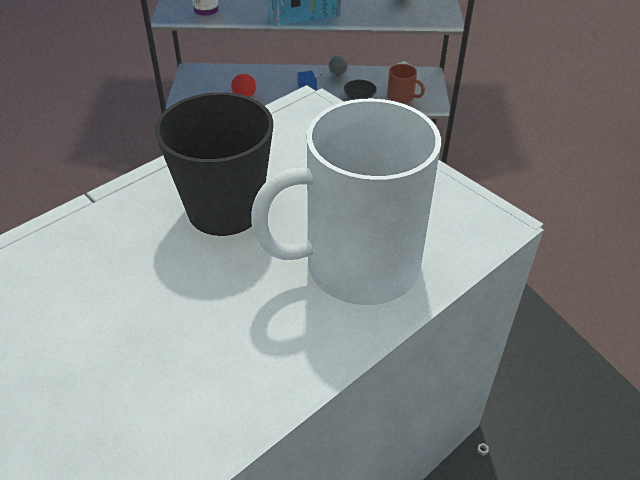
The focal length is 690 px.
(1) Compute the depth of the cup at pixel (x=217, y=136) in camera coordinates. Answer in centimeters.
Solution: 49.5
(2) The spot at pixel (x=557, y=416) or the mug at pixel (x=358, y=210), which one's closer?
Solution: mug at pixel (x=358, y=210)
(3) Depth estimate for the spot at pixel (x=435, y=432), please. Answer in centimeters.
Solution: 58.8
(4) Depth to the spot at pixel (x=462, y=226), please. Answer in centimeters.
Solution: 49.5
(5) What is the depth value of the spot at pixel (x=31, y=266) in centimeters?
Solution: 46.5
